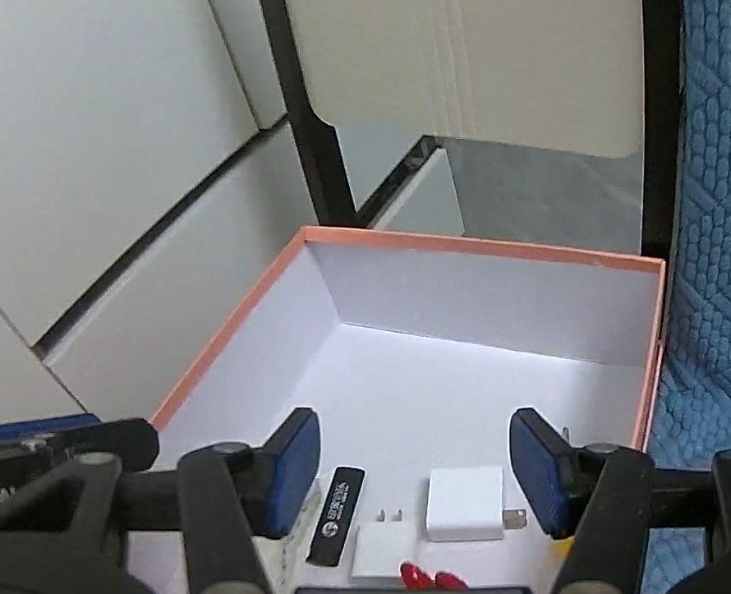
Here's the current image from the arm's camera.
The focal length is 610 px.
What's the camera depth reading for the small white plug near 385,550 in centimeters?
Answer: about 36.5 centimetres
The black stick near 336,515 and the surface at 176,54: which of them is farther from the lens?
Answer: the surface at 176,54
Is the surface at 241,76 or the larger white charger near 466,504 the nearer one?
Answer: the larger white charger near 466,504
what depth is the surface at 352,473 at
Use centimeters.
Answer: about 43.7 centimetres
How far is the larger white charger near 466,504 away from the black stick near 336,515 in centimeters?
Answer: about 9.5 centimetres
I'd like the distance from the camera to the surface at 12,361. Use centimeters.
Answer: about 48.3 centimetres
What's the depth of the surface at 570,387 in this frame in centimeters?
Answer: about 46.1 centimetres
